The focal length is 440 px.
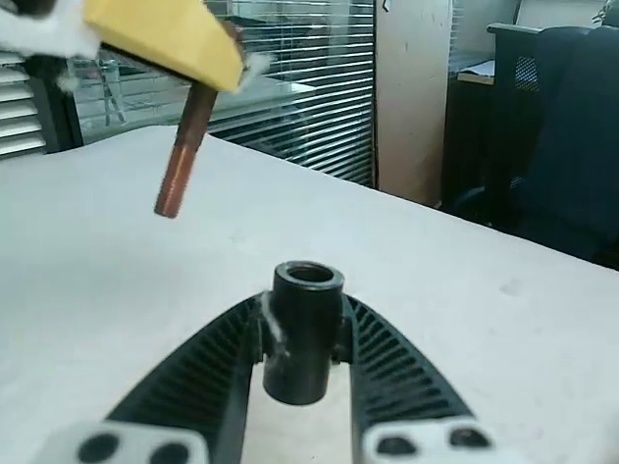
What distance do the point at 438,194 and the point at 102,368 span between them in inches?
68.70

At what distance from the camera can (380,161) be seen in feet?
4.53

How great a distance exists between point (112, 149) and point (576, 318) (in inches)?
24.57

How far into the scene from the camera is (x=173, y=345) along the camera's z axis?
31.1cm

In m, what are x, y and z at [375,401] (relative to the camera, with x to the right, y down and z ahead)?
(0.013, 0.034, 0.089)

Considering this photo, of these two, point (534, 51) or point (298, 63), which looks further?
point (298, 63)

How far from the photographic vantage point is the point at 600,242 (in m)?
0.48

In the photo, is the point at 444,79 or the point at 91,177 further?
the point at 444,79

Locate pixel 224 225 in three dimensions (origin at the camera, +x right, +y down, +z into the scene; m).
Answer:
(-0.090, -0.007, 0.470)

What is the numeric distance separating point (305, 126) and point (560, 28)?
2.254 ft

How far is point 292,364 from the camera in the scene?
12.4 centimetres

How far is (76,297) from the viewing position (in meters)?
0.35

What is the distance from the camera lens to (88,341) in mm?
312

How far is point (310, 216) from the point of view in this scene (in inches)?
19.62

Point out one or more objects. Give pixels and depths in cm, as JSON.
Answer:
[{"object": "sleeve", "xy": [304, 322], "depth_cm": 12.1}]

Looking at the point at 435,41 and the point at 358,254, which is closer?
the point at 358,254

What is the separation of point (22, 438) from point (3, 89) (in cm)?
52.6

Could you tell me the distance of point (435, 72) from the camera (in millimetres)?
1476
